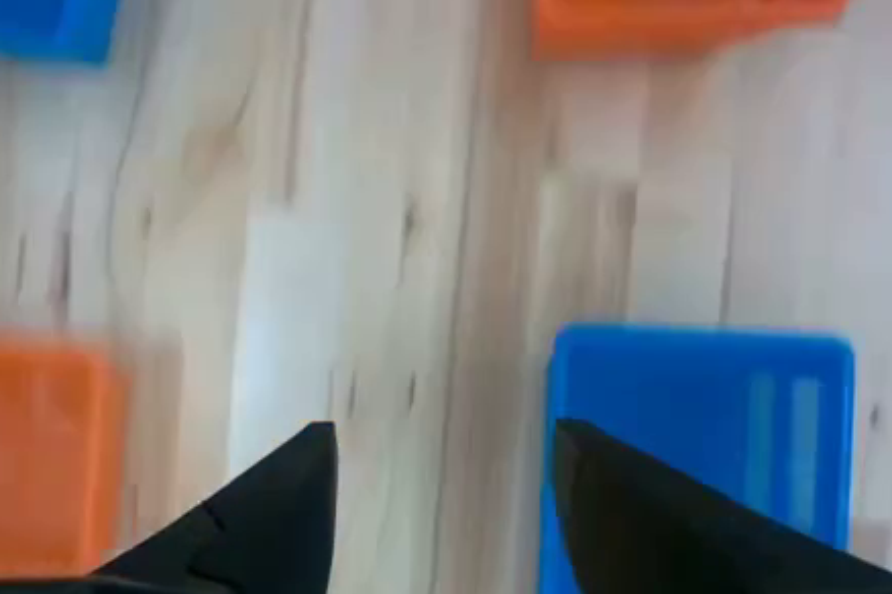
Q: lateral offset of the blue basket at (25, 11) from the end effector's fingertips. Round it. Roughly 17 cm left.
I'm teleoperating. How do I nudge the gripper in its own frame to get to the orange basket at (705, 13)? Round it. Move the gripper 11 cm right, 9 cm up and 18 cm forward.
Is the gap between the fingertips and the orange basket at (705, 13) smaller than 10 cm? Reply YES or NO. NO.
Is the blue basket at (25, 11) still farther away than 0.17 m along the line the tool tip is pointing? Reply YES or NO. YES.
